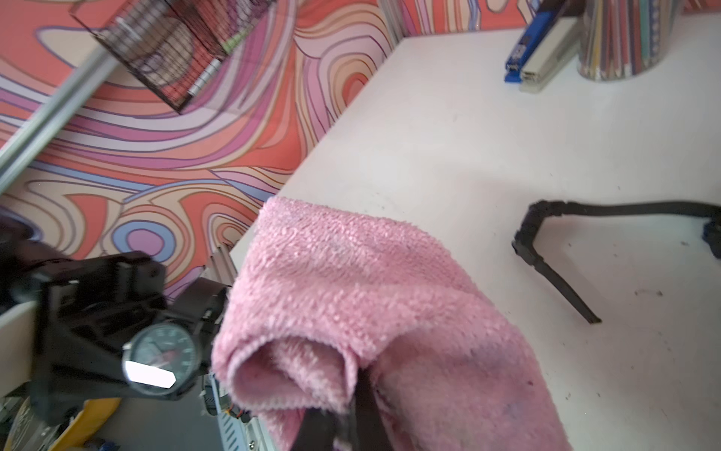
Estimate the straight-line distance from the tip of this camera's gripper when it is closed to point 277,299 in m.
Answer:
0.04

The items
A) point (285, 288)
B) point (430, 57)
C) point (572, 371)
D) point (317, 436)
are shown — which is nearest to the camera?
point (317, 436)

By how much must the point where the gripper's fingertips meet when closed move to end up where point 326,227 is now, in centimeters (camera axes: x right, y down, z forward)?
(-0.9, -5.0, 0.6)

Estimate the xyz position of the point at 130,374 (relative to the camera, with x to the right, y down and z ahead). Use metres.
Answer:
(-0.136, 0.087, 0.158)

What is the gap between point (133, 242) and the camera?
0.57 m

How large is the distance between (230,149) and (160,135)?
135 mm

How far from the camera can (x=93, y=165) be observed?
0.48 m

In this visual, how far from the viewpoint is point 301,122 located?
2.213 feet

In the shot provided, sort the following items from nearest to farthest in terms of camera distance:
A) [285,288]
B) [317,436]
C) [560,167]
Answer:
[317,436] → [285,288] → [560,167]

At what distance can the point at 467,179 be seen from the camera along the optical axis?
0.39 metres

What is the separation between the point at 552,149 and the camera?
338mm

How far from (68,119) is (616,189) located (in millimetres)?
791

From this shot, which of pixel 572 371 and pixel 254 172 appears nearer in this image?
pixel 572 371

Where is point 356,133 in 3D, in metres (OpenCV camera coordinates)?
(0.018, -0.201, 0.598)

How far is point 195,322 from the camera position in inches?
7.31

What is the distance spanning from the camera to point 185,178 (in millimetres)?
574

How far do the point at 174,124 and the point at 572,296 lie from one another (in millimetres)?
693

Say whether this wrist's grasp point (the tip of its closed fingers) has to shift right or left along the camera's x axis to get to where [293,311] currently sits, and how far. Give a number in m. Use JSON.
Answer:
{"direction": "left", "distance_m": 0.017}

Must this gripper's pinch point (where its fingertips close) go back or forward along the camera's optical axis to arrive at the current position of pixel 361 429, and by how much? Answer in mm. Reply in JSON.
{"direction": "back", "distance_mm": 36}

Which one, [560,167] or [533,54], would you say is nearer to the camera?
[560,167]

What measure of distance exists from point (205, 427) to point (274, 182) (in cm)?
50.9

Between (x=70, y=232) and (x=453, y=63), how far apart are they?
84.2 cm

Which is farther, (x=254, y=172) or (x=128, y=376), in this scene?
(x=254, y=172)

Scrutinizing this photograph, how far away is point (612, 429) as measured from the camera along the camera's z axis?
20.6cm

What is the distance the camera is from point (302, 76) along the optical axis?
2.063 feet

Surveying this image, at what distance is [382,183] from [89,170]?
21.77 inches

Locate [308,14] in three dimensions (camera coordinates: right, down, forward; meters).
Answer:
(-0.091, -0.452, 0.580)
